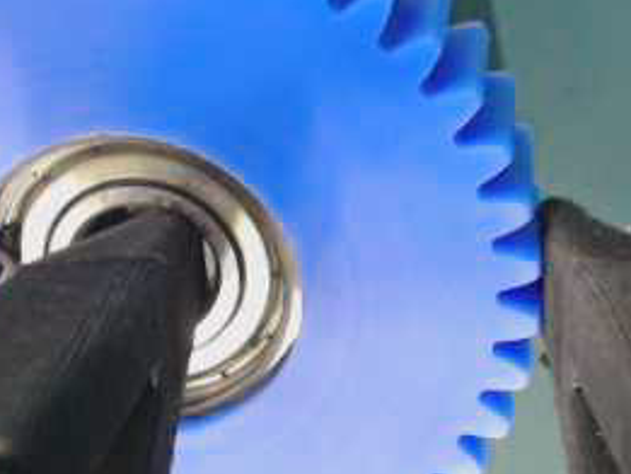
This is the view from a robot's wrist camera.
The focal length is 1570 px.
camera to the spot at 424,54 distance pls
14.9 centimetres
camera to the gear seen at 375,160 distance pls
15.4 centimetres
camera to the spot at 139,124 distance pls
15.4 centimetres
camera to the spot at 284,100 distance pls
15.2 centimetres
